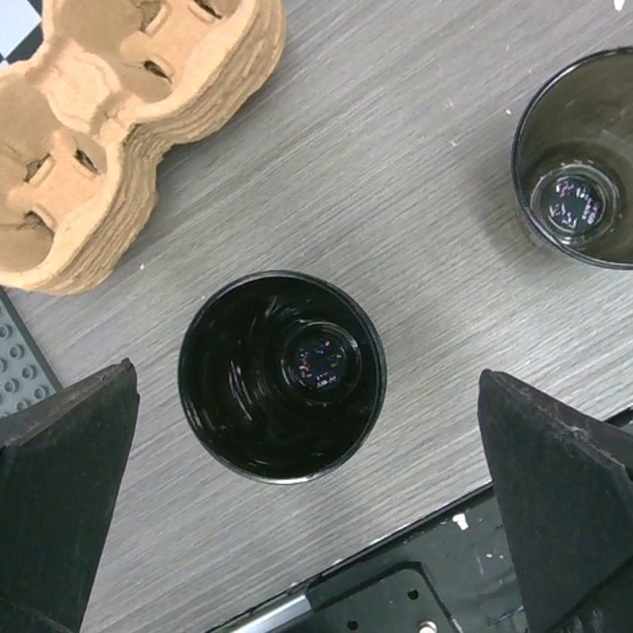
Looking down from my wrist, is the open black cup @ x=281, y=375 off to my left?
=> yes
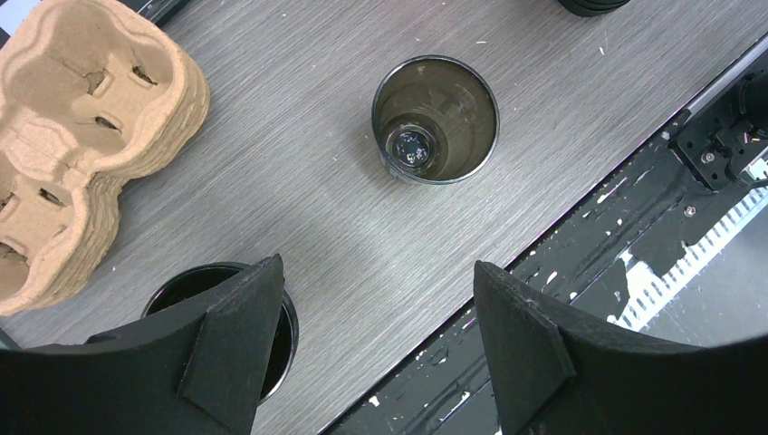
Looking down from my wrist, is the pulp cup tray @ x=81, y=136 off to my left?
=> yes
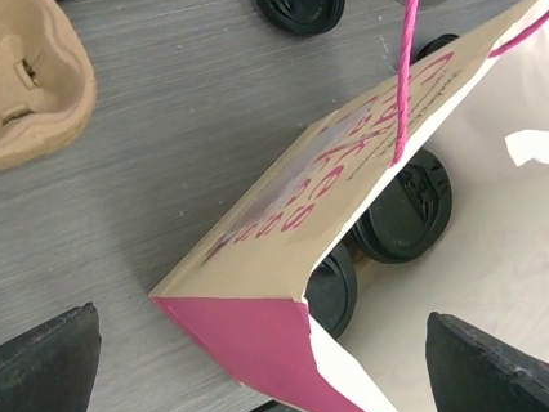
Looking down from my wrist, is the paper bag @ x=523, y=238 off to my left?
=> no
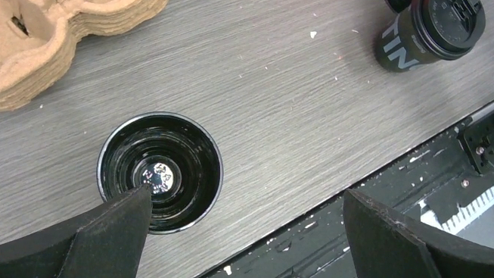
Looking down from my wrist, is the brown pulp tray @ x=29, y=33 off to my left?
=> yes
